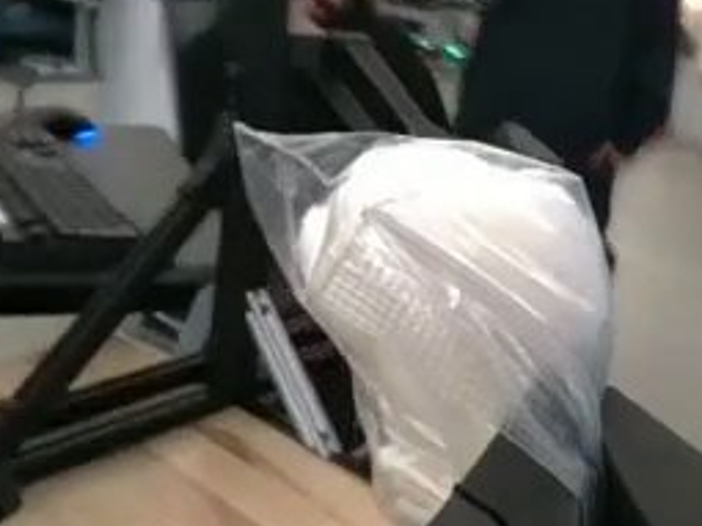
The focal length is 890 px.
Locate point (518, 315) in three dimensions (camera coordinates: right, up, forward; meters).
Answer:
(0.020, -0.006, 0.105)

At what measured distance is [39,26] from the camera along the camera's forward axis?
161.95 inches

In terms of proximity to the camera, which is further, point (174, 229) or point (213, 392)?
point (213, 392)

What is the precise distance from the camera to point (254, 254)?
77.9 cm

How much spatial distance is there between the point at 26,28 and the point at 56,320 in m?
3.547

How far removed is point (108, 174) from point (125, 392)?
0.402m

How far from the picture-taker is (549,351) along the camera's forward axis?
0.337 feet

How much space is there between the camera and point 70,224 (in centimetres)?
91.2

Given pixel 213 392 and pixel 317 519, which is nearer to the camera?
pixel 317 519

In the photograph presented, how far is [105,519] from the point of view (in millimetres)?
656

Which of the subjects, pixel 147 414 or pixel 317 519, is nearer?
pixel 317 519

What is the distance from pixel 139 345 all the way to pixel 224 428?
0.470ft

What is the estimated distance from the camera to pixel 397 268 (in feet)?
0.376

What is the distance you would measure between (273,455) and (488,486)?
2.266 feet

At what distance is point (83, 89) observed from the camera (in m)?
4.193

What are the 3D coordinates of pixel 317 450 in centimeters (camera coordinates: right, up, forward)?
(-2.5, -15.7, 76.1)

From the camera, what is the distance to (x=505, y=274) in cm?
10.8

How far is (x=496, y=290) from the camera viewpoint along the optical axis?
0.352 feet

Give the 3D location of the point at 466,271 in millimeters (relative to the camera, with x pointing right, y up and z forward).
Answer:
(15, -1, 110)

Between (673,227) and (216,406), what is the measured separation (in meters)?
3.485

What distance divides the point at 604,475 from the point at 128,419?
0.711 meters
